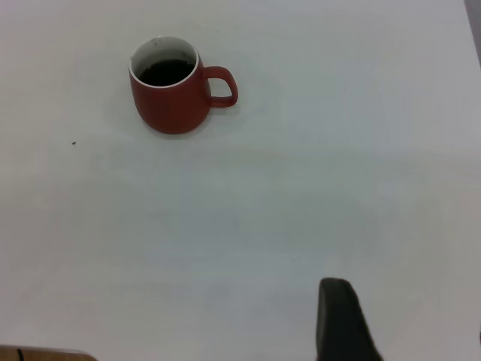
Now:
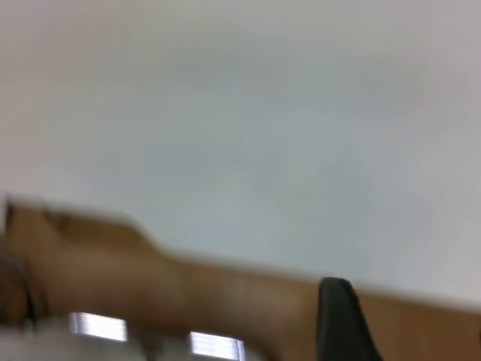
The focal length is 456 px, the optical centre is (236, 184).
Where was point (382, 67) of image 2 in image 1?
[309, 191]
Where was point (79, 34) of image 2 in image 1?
[35, 180]
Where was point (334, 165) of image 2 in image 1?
[278, 280]
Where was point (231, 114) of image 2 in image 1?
[179, 240]
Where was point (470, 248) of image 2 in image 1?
[415, 350]
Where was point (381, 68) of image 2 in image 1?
[308, 192]
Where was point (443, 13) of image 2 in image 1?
[353, 145]
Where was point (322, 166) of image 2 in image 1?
[267, 282]
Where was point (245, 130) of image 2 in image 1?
[192, 254]
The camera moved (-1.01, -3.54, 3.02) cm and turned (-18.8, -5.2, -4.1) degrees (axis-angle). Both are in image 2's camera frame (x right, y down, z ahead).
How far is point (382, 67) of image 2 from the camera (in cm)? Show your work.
Same point in image 1: (309, 191)
Lens distortion: small
Without the rotation = (309, 191) rotated by (18.8, 5.2, 4.1) degrees = (362, 42)
Parallax in y = 42 − 67 = -25 px
Pixels from centre = 42 − 184 = -142 px
Depth = (focal length × move down − pixels from centre × move ahead) ÷ parallax = (456 × (-3.54) − (-142) × 3.02) ÷ (-25) = (-1614.24 − (-428.84)) ÷ (-25) = -1185.4 ÷ (-25) = 47.4 cm
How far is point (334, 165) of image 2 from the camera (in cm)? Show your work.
Same point in image 1: (278, 280)
Lens distortion: small
Without the rotation = (278, 280) rotated by (18.8, 5.2, 4.1) degrees = (318, 133)
Parallax in y = 133 − 165 = -32 px
Pixels from centre = 133 − 184 = -51 px
Depth = (focal length × move down − pixels from centre × move ahead) ÷ parallax = (456 × (-3.54) − (-51) × 3.02) ÷ (-32) = (-1614.24 − (-154.02)) ÷ (-32) = -1460.22 ÷ (-32) = 45.6 cm
